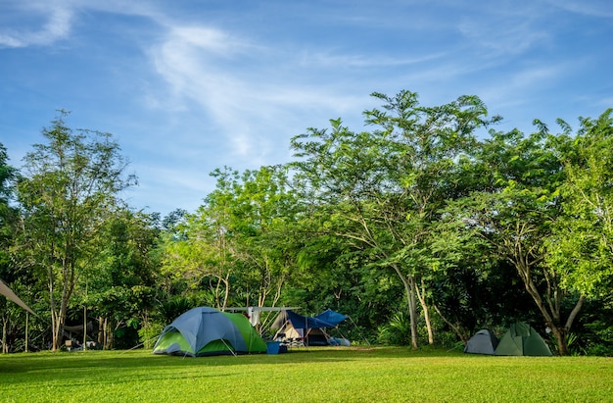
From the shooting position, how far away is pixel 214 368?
13141mm

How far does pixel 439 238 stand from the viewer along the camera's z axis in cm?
1820

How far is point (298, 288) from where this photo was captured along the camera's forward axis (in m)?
31.8

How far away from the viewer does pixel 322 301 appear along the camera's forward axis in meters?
33.1

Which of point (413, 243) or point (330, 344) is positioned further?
point (330, 344)

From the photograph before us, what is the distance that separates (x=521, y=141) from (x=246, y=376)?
13042mm

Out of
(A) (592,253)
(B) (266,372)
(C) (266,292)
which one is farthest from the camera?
(C) (266,292)

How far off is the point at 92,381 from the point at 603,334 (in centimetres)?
1819

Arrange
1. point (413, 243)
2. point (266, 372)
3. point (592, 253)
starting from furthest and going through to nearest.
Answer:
point (413, 243) > point (592, 253) > point (266, 372)

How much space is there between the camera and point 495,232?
19422mm

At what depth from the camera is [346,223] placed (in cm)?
2069

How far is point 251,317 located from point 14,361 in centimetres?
928

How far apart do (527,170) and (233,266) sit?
47.6ft

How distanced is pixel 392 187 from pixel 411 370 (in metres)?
9.52

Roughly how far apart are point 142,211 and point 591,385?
28.4 m

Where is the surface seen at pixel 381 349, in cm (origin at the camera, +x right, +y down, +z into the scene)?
(298, 588, 2106)

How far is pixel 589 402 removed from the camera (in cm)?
752

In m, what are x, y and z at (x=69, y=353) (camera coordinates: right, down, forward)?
(-9.20, 5.88, 20.52)

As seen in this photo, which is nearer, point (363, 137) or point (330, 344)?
point (363, 137)

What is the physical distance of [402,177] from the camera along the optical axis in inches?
734

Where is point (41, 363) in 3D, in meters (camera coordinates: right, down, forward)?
(-7.70, 4.69, 15.38)

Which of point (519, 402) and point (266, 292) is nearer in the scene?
point (519, 402)

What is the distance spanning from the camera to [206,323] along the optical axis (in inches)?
707
